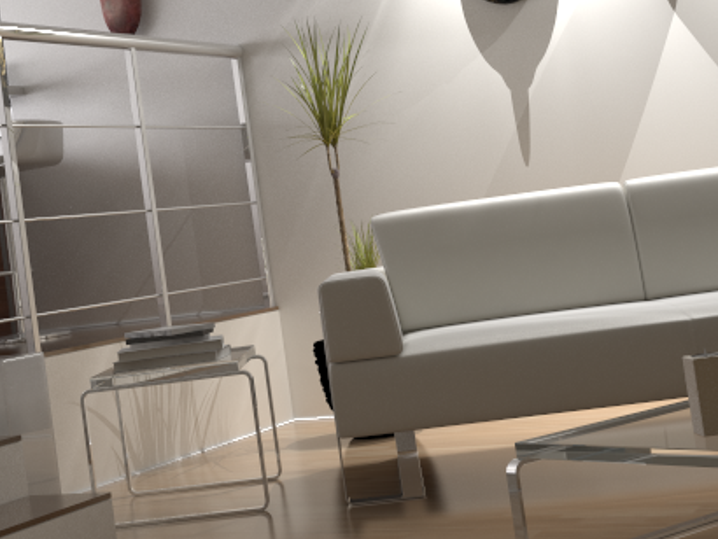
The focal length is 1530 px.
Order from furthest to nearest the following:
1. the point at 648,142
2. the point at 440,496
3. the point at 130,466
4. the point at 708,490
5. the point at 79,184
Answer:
the point at 79,184 → the point at 648,142 → the point at 130,466 → the point at 440,496 → the point at 708,490

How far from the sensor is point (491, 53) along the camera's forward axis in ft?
18.4

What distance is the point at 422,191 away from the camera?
575cm

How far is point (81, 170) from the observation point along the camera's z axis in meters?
6.41

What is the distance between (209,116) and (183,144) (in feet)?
0.55

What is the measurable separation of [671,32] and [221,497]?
226 centimetres

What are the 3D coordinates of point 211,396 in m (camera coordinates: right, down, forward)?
(-0.54, 0.46, 5.53)

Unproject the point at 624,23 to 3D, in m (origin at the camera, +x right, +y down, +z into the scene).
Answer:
(0.91, -0.85, 5.38)

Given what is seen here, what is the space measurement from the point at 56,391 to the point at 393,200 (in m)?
1.65

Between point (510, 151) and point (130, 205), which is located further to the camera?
point (130, 205)

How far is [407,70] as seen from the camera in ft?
18.8

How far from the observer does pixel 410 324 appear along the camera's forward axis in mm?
4433

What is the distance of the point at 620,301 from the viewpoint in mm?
4428

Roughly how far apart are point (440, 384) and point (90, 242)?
294cm

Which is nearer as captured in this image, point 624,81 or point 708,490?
point 708,490

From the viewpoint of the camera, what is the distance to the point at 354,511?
3.89 meters

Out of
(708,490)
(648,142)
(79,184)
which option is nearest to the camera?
(708,490)

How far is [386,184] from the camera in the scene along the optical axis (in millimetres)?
5814

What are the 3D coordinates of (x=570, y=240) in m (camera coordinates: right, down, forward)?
(0.59, -0.09, 4.45)

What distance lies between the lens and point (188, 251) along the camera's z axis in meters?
6.21

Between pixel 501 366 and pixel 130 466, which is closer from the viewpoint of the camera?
pixel 501 366

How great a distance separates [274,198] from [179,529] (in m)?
2.31

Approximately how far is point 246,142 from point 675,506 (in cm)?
296
